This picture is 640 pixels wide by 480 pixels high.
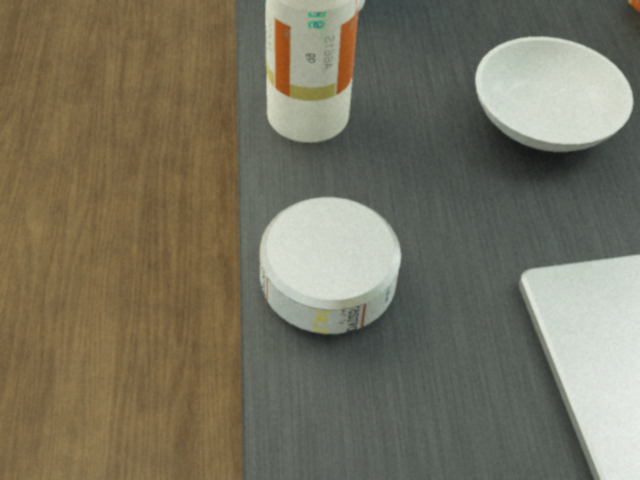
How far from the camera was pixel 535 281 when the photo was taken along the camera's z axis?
547 mm

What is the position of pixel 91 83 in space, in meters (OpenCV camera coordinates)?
(-0.466, -0.319, 1.792)

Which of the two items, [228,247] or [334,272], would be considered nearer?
[334,272]

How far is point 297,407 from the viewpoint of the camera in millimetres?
501

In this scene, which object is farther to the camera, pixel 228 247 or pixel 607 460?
pixel 228 247

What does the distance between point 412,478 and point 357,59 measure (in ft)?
1.126

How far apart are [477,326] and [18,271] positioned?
1138 millimetres

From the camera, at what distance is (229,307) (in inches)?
57.88

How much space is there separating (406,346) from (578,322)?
0.344 ft

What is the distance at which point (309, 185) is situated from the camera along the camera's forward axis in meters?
0.605

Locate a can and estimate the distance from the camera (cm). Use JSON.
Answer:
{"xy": [329, 265], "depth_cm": 52.0}

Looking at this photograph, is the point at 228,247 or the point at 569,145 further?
the point at 228,247

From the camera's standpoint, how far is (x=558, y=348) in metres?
0.518

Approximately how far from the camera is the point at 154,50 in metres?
1.861

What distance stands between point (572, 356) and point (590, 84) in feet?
0.793

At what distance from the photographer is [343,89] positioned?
1.985 ft

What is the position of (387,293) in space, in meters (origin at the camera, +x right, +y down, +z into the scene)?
(0.040, 0.032, 0.523)

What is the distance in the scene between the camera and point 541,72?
671mm
